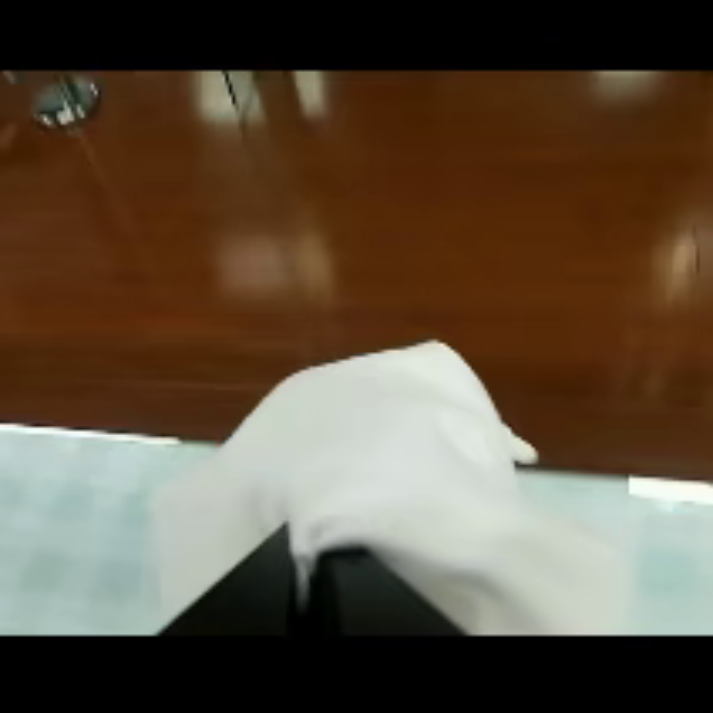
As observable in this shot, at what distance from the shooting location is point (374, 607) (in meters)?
0.14

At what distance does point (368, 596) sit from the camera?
0.482 ft

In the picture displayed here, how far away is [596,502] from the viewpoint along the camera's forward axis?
651mm

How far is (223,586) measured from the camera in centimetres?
14.7
